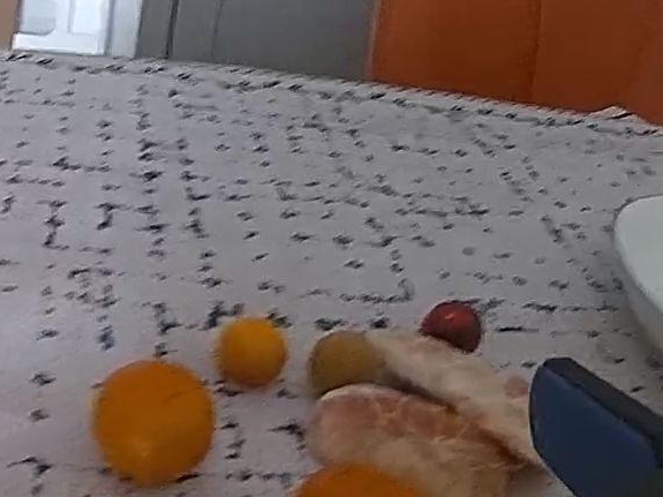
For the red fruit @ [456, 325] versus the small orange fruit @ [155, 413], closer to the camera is the small orange fruit.
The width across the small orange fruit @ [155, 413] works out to 3.6cm.
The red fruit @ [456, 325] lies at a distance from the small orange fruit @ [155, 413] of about 13.9cm.
